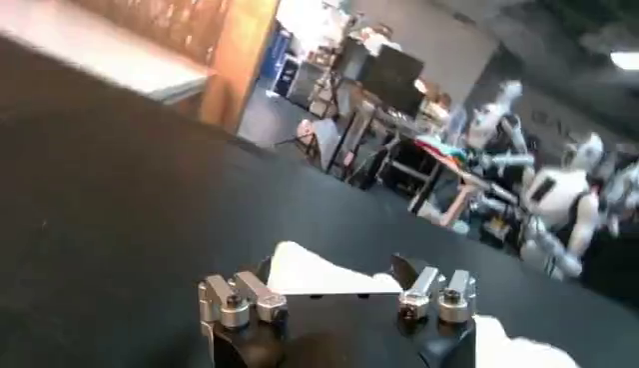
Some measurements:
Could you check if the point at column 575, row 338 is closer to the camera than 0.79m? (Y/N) Y
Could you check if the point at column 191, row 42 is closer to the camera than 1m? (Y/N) N
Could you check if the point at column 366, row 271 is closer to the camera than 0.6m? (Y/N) Y
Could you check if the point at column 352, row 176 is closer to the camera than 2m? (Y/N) N
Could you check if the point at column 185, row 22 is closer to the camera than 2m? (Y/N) Y
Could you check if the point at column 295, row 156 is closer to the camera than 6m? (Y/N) Y
